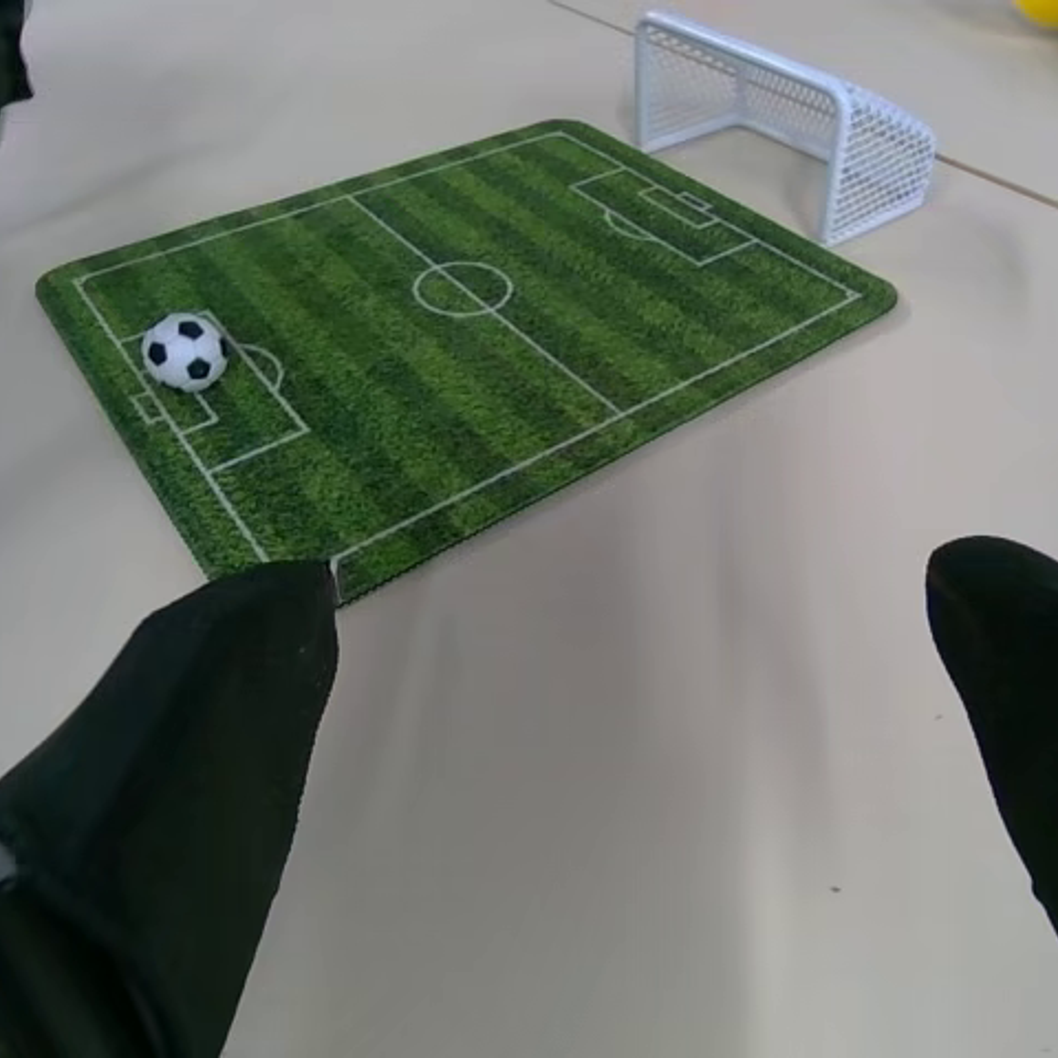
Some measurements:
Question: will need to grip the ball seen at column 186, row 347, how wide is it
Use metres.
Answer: Probably around 0.022 metres.

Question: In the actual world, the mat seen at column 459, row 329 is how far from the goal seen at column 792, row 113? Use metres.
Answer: About 0.207 metres, straight-line.

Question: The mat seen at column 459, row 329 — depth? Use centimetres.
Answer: The mat seen at column 459, row 329 sits about 27.9 centimetres away.

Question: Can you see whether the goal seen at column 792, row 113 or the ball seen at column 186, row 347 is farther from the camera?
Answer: The goal, it's more distant.

